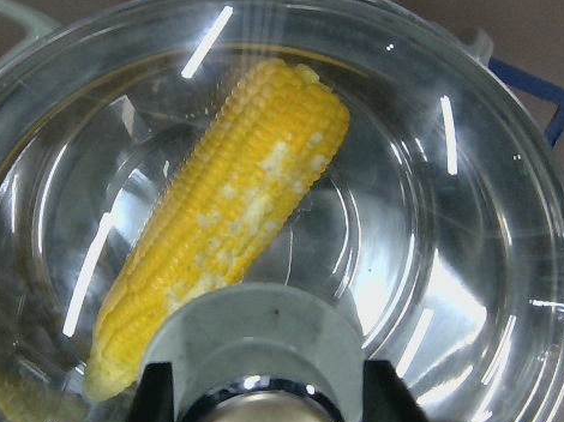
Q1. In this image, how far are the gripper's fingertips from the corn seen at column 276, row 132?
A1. Something like 9.9 centimetres.

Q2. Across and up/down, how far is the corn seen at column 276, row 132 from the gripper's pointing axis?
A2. Move 0.7 centimetres right and 7.3 centimetres up.

